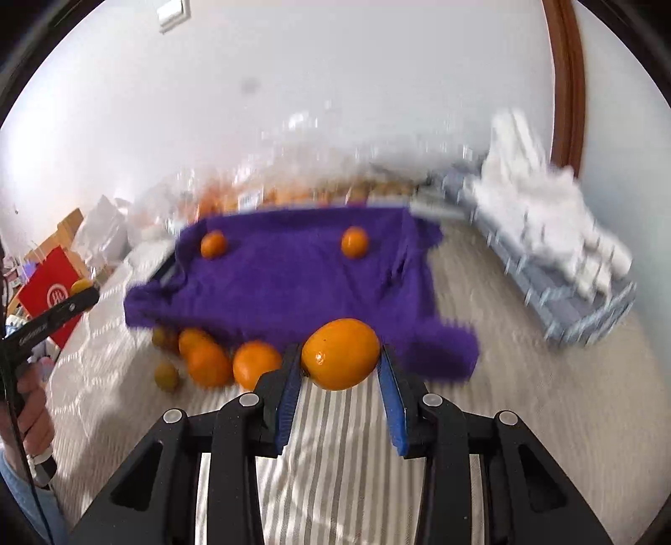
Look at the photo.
Prompt: In terms of width, is the large round orange at <341, 352> smaller than 5 cm? Write 1 for yes and 0 for no.
Response: 1

Prompt: The purple towel at <283, 278> is the target. Does the large round orange at <341, 352> need to go farther from the camera or closer to it to reach it? Answer with one word.
Response: farther

